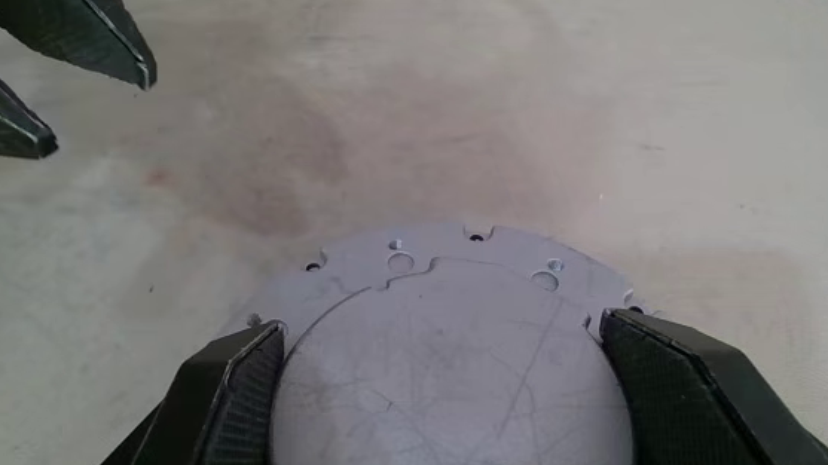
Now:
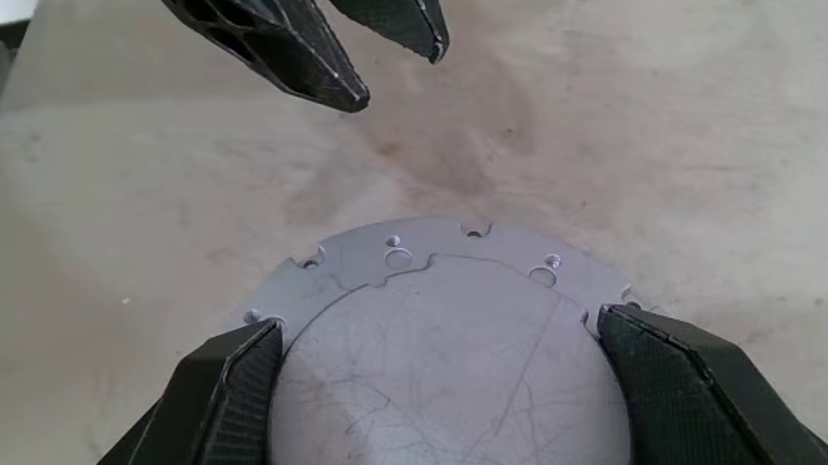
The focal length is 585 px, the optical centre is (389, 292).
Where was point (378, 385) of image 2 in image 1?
moved
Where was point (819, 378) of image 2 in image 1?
hidden
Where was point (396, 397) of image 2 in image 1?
moved
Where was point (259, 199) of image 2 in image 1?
[42, 266]
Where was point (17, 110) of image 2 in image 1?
out of view
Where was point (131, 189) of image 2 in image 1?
out of view
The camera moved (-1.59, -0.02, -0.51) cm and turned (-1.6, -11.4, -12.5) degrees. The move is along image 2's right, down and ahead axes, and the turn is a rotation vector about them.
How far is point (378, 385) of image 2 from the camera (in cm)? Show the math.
Same point in image 1: it moved, so can't triangulate
Depth by eye ≈ 9.6 cm
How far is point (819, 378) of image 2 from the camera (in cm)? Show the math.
Same point in image 1: hidden, so can't triangulate
Depth by eye ≈ 11.4 cm
